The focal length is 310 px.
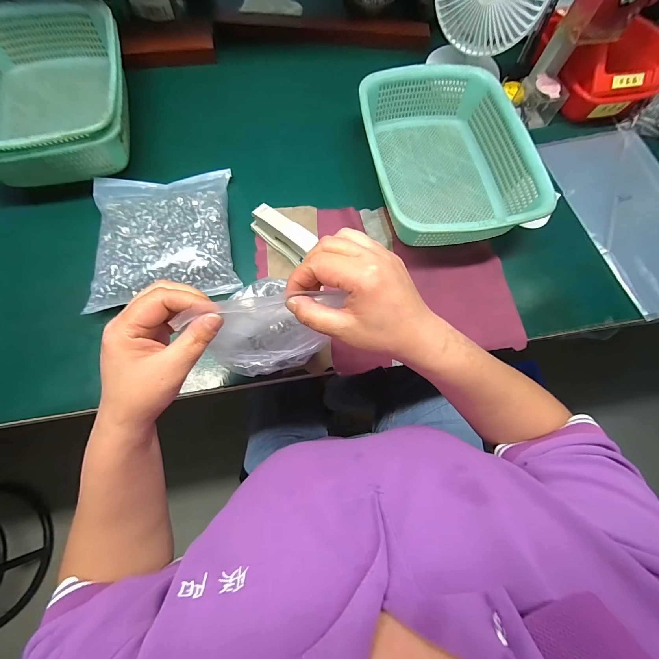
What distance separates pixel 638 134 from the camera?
1.802ft

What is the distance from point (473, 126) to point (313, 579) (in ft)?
2.103

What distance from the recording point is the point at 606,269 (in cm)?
46.6

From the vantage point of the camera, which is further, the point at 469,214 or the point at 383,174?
the point at 469,214

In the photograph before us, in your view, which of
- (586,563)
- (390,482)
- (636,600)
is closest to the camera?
(636,600)

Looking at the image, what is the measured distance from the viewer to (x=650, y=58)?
1.668 feet

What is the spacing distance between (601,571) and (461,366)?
136mm

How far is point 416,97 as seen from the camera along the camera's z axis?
0.504 m

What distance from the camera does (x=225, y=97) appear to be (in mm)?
566

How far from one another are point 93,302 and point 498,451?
482 mm

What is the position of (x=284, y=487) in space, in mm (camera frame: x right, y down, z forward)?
(-38, 134, 265)

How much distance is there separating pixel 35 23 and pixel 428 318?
704 mm

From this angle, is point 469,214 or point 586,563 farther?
point 469,214

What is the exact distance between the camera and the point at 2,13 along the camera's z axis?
44.5 centimetres

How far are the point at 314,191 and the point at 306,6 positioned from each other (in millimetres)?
431

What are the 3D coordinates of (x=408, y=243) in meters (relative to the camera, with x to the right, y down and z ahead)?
(0.111, -0.121, 0.441)

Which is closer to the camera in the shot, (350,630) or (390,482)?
(350,630)

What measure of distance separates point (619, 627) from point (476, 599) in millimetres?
59

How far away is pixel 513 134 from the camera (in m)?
0.459

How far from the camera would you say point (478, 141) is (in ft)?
1.690

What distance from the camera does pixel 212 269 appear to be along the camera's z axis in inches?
15.53

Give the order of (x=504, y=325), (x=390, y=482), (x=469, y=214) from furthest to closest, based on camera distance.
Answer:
(x=469, y=214) > (x=504, y=325) > (x=390, y=482)

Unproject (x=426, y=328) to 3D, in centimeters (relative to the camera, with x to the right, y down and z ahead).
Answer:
(7.3, 0.0, 23.6)
